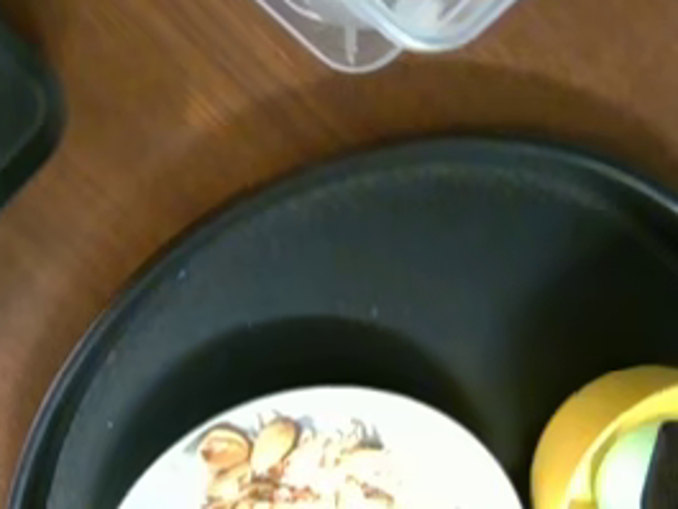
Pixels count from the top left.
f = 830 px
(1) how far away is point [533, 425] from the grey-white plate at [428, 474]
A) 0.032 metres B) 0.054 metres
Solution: B) 0.054 metres
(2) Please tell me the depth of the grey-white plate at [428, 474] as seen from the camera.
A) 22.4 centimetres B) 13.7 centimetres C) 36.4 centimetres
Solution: C) 36.4 centimetres
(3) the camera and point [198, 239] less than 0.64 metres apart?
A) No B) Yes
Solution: B) Yes
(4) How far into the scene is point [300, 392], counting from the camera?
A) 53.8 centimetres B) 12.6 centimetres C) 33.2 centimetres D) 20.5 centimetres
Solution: C) 33.2 centimetres
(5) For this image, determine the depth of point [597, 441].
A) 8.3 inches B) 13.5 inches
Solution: B) 13.5 inches
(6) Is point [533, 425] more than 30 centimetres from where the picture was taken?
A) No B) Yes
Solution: B) Yes
